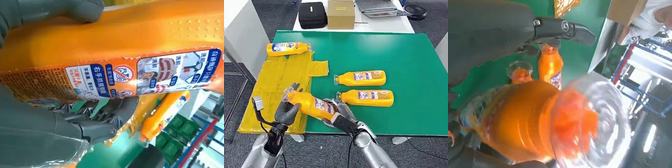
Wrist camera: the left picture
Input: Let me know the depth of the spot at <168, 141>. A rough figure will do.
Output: The spot at <168, 141> sits about 262 centimetres away.
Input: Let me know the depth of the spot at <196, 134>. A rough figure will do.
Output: The spot at <196, 134> sits about 270 centimetres away.
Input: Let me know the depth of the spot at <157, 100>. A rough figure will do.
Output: The spot at <157, 100> sits about 63 centimetres away.
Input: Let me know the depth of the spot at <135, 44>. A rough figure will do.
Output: The spot at <135, 44> sits about 9 centimetres away.
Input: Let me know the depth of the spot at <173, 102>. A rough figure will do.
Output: The spot at <173, 102> sits about 64 centimetres away.
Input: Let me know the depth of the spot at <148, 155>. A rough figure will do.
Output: The spot at <148, 155> sits about 79 centimetres away.
